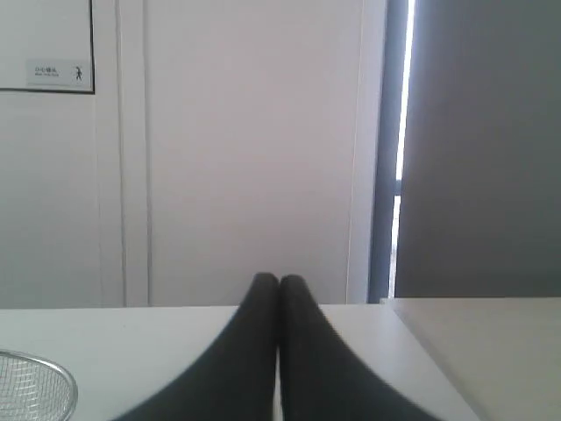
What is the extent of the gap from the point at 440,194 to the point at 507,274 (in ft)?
0.863

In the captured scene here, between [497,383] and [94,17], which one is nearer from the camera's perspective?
[497,383]

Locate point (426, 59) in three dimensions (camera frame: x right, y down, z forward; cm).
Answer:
(34.4, -31.1, 101.8)

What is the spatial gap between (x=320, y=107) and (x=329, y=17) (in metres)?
0.210

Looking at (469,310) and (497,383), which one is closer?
(497,383)

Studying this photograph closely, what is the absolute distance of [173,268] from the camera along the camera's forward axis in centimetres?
108.9

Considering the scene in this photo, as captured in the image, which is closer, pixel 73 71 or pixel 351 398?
pixel 351 398

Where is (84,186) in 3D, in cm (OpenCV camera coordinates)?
(-47.5, -1.4, 106.1)

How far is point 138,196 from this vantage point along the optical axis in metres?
1.065

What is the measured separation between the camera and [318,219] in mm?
1083

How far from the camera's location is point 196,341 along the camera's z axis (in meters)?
0.647

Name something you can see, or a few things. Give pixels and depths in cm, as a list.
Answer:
- pale panelled wall (246, 158): 106.1 cm

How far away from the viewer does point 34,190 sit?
1060 mm

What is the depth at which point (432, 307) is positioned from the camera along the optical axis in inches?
31.63

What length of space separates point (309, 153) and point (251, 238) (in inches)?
10.16

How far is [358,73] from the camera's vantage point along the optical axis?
41.45 inches

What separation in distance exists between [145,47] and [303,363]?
107.5cm

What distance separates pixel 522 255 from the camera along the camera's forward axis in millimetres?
1074
